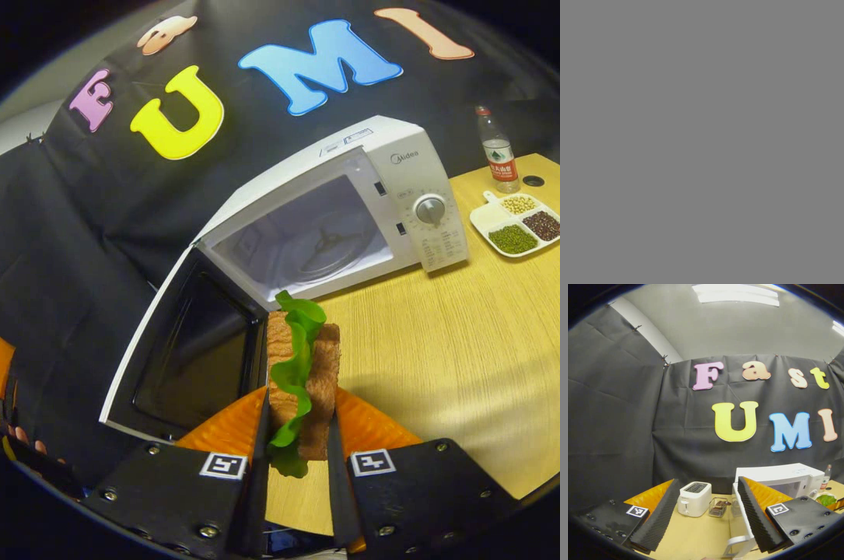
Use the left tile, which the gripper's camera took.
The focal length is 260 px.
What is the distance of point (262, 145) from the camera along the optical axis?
566mm

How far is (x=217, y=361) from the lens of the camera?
0.317 metres

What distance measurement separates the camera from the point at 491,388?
0.173m

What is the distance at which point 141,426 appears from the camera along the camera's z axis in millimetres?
178

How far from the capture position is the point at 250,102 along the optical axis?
481 mm

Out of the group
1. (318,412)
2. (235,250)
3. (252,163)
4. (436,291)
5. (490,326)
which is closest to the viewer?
(318,412)

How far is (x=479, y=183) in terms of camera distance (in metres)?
0.401

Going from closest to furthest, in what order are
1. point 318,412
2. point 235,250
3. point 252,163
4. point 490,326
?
point 318,412 → point 490,326 → point 235,250 → point 252,163

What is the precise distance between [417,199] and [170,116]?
695mm

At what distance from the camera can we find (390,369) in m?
0.279

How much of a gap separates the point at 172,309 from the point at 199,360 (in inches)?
3.21

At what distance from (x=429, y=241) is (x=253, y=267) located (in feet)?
1.028

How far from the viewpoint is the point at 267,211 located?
1.134 ft

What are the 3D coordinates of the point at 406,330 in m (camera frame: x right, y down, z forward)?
(0.175, 0.080, 0.307)

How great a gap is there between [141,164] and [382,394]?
90.9cm

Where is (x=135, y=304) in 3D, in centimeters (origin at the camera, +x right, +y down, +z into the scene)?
(-60.9, 11.3, 91.9)

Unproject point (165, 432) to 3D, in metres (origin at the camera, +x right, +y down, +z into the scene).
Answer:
(-0.123, 0.179, 0.195)

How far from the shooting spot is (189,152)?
1.966ft

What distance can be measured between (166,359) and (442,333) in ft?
1.123

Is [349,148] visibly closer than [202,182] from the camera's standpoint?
Yes

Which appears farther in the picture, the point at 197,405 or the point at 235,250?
the point at 235,250

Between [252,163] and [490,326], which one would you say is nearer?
[490,326]

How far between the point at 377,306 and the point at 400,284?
2.23 inches
